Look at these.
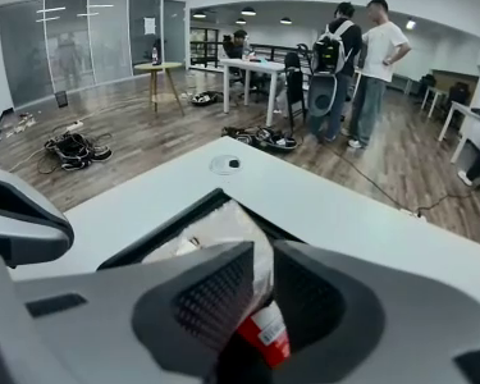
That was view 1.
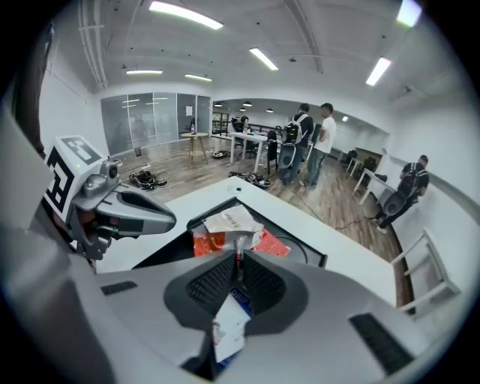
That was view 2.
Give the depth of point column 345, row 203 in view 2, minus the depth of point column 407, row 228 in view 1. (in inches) 64.9in
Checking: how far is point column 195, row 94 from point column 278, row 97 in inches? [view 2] 146.7in
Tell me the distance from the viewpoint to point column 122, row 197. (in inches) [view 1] 11.9in
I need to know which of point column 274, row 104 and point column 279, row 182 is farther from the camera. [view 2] point column 274, row 104
